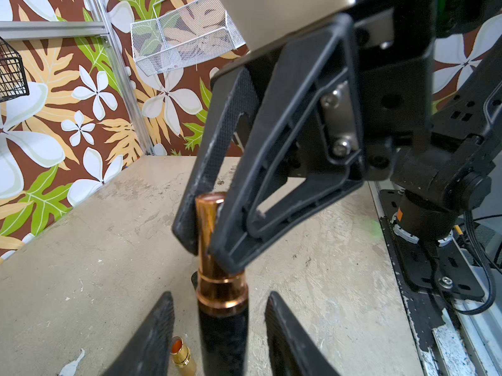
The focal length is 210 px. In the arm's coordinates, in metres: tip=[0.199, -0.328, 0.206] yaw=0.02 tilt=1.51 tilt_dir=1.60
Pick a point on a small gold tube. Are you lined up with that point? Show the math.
Small gold tube: pixel (183, 361)
Going straight down, the gripper lands at: (222, 304)
Gap right in the picture ≈ -0.067 m
Gap up in the picture ≈ 0.045 m, ignoring height (the point only appears below the landing spot because of the viewpoint)
Picture right, in the arm's axes = (cos(yaw), sin(yaw)) = (cos(0.02), sin(0.02)) = (1.000, 0.020)
Picture up, in the arm's axes = (-sin(yaw), cos(yaw)) = (-0.020, 1.000)
Move = gap right × picture right + gap up × picture up = -0.067 × (1.000, 0.020) + 0.045 × (-0.020, 1.000) = (-0.068, 0.044) m
Target = tip + move = (0.199, -0.328) + (-0.068, 0.044) = (0.131, -0.284) m
Length of the move = √((-0.068)² + 0.044²) = 0.081 m
Lined up (within 0.02 m)? 0.081 ≥ 0.02, so no
